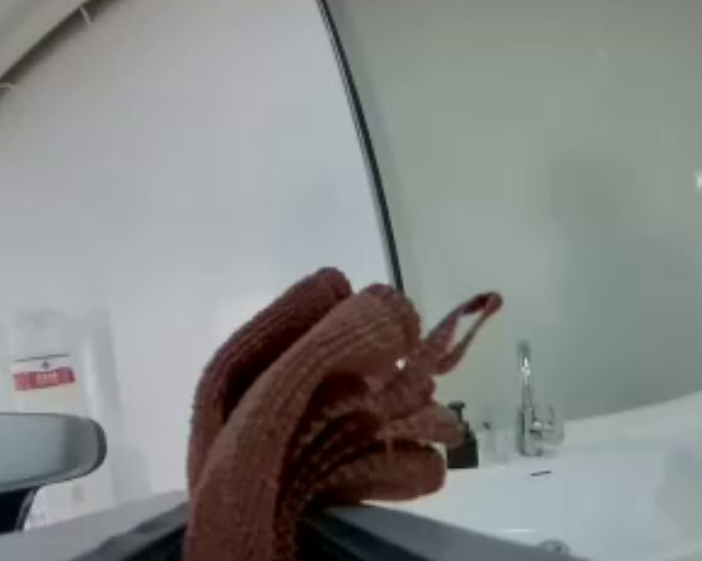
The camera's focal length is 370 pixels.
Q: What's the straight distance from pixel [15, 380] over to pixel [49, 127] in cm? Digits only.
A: 121.2
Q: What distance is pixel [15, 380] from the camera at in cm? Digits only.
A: 78.4
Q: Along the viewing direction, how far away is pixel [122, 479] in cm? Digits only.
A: 100.1
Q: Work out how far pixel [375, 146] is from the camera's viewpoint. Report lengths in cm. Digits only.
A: 114.5
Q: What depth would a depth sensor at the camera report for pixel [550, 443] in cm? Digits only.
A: 75.3
